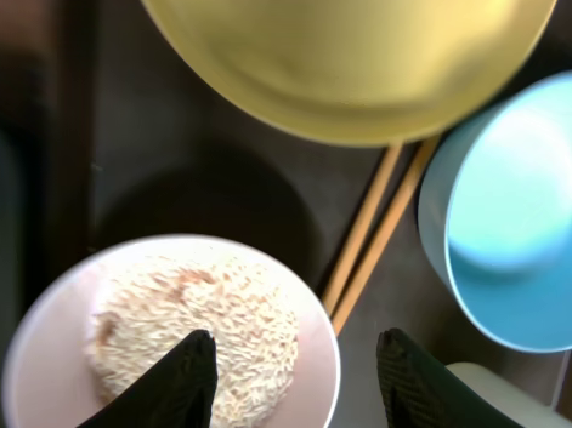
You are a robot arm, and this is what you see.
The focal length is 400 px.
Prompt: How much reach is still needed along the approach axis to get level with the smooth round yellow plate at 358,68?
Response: 4.6 in

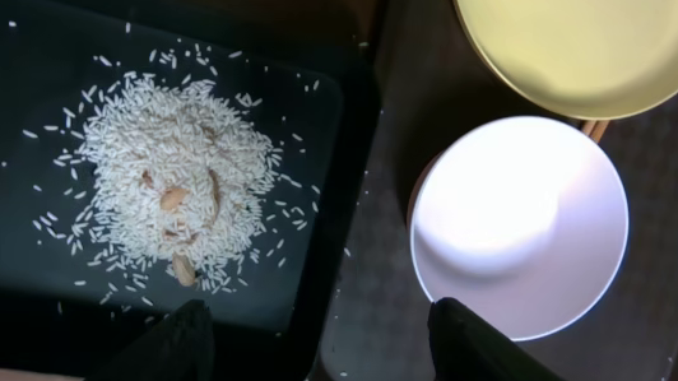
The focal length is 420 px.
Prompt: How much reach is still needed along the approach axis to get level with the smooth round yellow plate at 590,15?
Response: 7.9 in

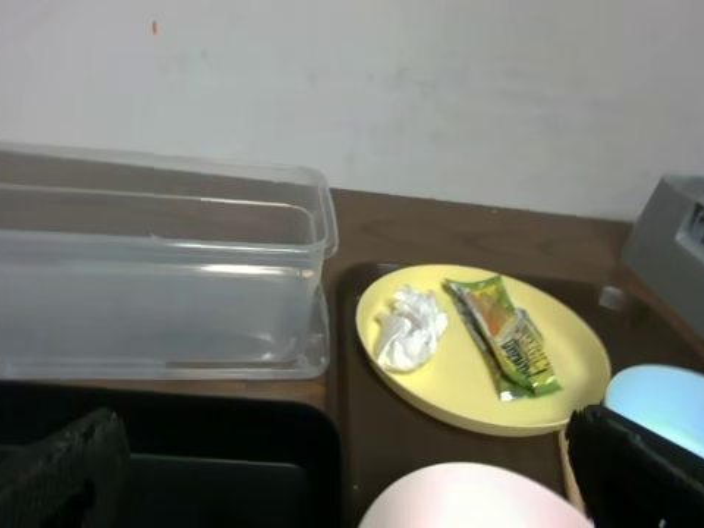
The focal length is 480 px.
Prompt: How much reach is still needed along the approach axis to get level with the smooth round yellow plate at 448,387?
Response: 7.2 in

